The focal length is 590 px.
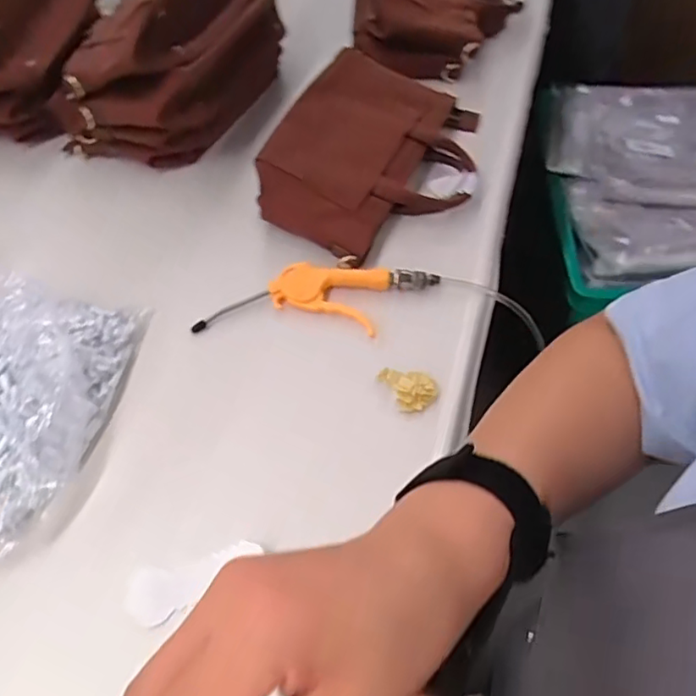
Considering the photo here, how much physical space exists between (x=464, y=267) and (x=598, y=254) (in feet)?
1.346

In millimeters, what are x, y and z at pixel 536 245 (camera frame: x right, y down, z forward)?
(460, -249, 1444)

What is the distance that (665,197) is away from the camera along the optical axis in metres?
1.116

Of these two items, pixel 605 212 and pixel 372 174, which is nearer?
pixel 372 174

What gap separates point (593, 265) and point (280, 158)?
0.660 meters

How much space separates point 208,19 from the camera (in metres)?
0.861

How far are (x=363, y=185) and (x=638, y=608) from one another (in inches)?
22.50

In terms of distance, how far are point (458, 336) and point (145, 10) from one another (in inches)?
20.52

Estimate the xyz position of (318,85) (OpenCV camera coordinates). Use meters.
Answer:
(-0.036, -0.324, 0.732)

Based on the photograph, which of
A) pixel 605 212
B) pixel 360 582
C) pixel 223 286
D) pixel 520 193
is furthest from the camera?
pixel 520 193

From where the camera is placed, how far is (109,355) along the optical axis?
637 millimetres

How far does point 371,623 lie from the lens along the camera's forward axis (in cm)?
18.5

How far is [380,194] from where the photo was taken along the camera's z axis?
2.371ft

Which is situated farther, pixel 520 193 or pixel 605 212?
pixel 520 193

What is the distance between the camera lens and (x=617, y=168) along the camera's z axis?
1132mm

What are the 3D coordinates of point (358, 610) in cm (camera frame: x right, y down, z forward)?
(0.3, 8.2, 18.5)

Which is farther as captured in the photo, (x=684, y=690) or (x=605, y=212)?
(x=605, y=212)

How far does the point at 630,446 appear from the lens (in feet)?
1.037

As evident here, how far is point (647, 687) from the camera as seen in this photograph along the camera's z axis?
230 millimetres

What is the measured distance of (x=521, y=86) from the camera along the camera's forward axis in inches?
34.30

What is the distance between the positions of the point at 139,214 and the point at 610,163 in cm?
88.1

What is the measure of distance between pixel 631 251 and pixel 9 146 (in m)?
1.043

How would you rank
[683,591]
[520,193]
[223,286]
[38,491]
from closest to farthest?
[683,591], [38,491], [223,286], [520,193]
